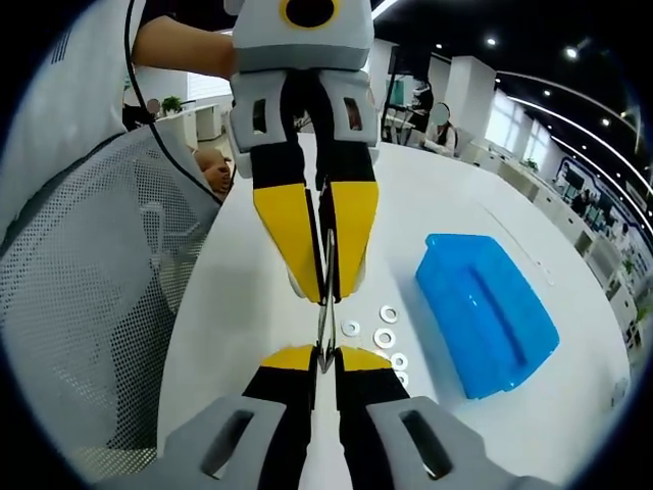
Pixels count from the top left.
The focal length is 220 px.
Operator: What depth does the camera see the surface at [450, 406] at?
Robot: around 12.0 centimetres
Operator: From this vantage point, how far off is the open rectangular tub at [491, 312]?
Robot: around 19.3 centimetres
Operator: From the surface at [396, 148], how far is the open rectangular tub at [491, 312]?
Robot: around 70.9 centimetres
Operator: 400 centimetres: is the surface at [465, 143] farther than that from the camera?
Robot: no
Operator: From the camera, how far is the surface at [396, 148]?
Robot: around 72.8 centimetres
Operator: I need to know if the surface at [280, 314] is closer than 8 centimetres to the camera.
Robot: no
